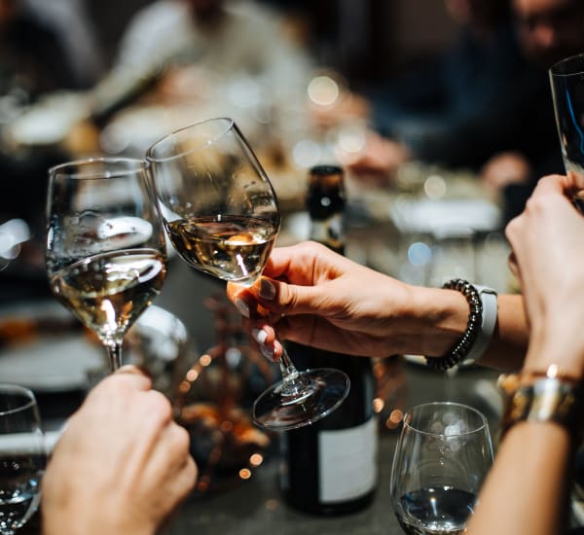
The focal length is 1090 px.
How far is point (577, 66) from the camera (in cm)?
73.9
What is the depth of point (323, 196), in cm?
89.6
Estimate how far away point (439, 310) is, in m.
0.848
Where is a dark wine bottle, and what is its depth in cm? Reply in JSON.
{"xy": [350, 428], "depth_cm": 84.8}
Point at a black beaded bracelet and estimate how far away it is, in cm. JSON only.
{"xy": [469, 331], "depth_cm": 84.5}
